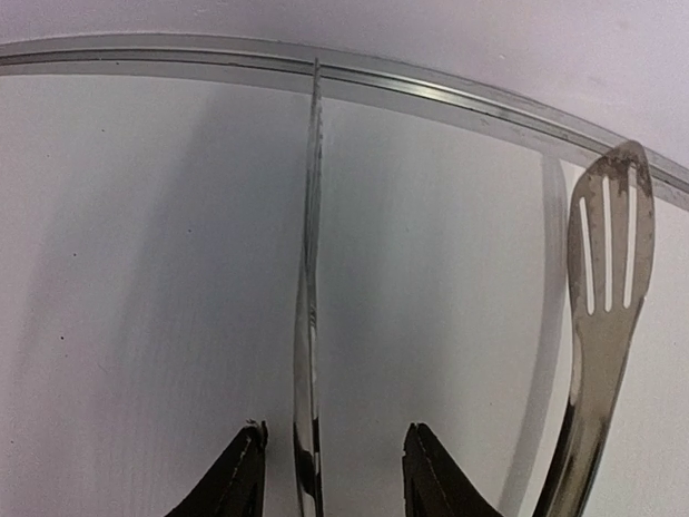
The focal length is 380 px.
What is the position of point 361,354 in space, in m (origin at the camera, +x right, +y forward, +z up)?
(0.005, 0.108, -0.028)

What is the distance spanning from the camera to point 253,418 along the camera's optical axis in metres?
0.100

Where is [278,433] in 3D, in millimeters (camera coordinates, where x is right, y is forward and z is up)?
(-19, 99, -50)

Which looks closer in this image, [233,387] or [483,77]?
[233,387]

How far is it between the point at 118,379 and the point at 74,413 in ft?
0.072

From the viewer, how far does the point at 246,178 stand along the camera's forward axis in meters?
0.120

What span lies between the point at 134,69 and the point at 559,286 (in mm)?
193

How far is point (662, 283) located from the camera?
0.413 ft

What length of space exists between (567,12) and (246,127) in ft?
0.438

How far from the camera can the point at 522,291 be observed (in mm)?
118

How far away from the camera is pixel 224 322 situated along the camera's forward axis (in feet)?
0.349

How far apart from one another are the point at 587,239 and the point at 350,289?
0.095 meters

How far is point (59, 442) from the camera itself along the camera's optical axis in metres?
0.089

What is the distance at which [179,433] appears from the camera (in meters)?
0.096

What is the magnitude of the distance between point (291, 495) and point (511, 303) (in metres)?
0.091

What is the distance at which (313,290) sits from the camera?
0.112 m

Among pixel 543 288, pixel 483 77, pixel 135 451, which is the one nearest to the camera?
pixel 135 451

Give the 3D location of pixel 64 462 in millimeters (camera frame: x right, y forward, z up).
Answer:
(-90, 87, -67)

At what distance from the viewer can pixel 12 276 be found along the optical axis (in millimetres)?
101

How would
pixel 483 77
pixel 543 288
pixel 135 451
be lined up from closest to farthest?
pixel 135 451 → pixel 543 288 → pixel 483 77

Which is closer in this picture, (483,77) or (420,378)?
(420,378)

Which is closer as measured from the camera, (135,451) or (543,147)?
(135,451)

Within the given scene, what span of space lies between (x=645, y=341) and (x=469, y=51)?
144 mm
